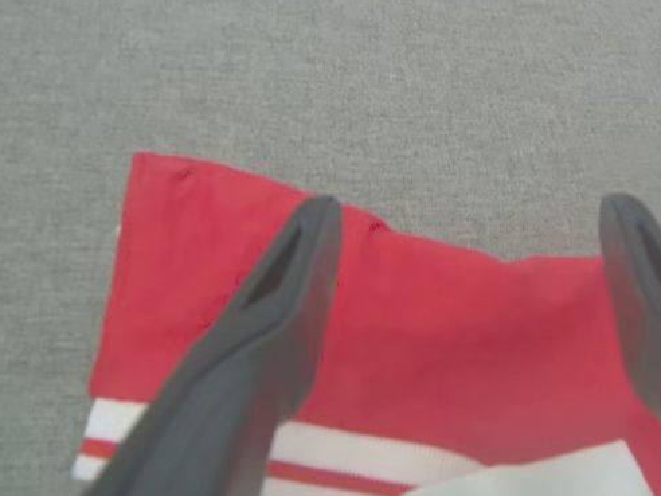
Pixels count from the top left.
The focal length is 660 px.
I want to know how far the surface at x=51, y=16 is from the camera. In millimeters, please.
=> about 269 mm
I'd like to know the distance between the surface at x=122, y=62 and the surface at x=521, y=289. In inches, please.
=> about 6.6 in
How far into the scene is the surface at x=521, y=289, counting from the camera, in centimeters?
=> about 18.6 cm
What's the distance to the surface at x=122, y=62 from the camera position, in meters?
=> about 0.257 m
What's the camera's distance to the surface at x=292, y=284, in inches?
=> about 3.5 in
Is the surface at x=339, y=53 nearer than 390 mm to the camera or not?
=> yep
